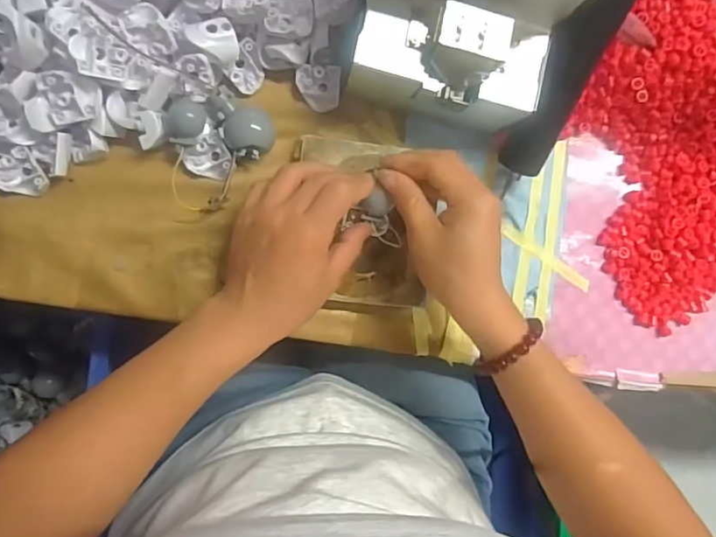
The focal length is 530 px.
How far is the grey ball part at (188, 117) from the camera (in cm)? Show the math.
Edges: (186, 96), (186, 143)
True size ≈ 3.2 cm
Size in pixels = 143 − 96 = 47 px
Distance = focal length × true size / size in pixels = 530 × 3.2 / 47 = 36.1 cm
